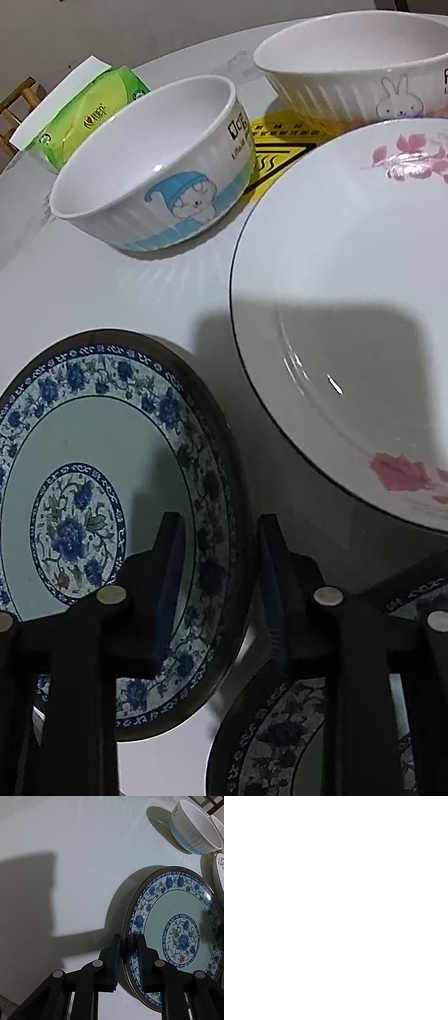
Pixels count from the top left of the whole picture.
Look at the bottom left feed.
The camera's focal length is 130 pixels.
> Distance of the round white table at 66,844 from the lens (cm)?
13.9 cm
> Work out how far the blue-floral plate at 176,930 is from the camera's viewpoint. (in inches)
6.0 in
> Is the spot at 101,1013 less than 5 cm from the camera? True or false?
False
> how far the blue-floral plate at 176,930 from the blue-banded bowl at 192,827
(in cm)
15.0 cm
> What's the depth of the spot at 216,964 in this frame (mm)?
151 mm
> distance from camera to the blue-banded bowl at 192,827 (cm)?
13.7 cm
